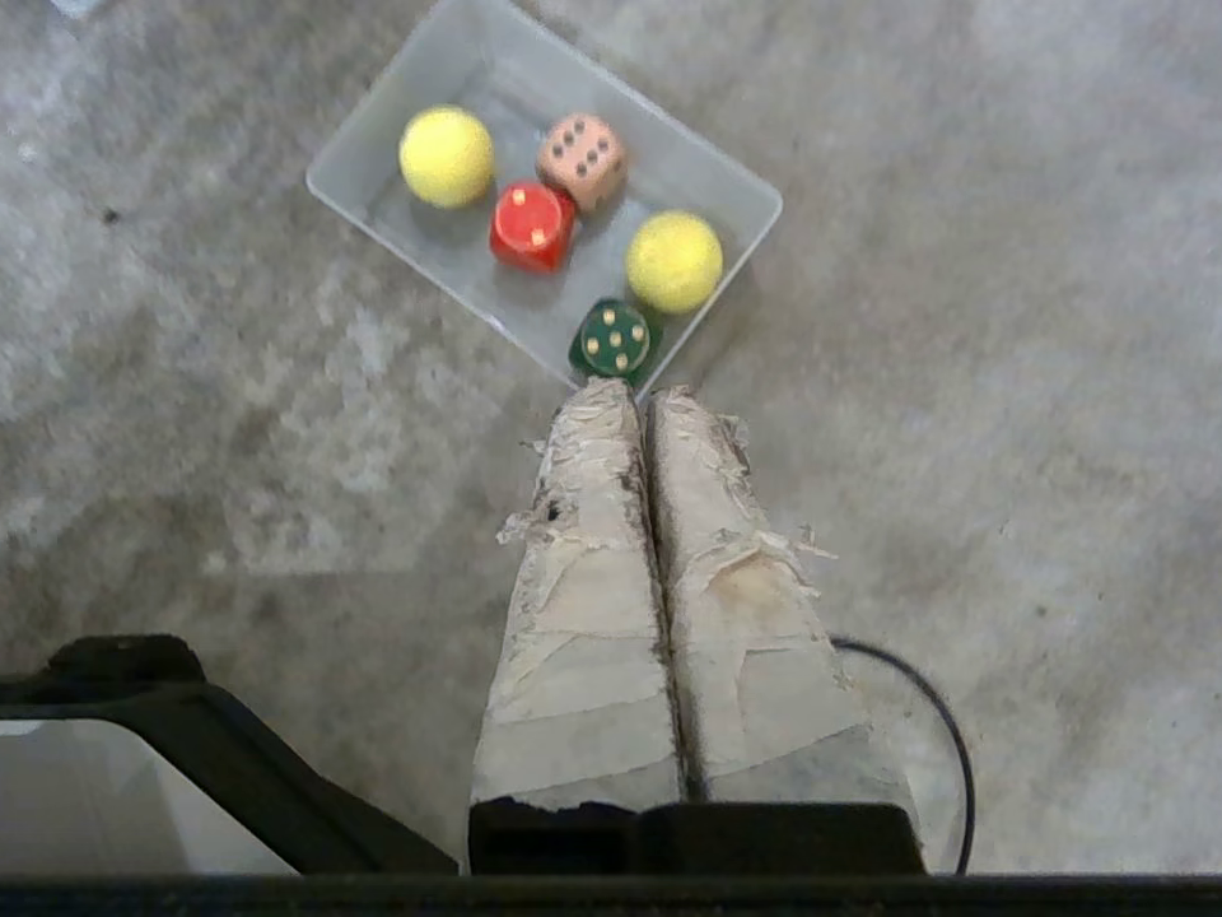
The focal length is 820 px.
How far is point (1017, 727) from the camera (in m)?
0.560
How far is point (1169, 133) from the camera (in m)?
0.577
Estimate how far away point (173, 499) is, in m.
0.603
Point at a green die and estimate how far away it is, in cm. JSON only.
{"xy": [616, 340], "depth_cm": 53.5}
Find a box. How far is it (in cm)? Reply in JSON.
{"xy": [477, 64], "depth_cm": 60.9}
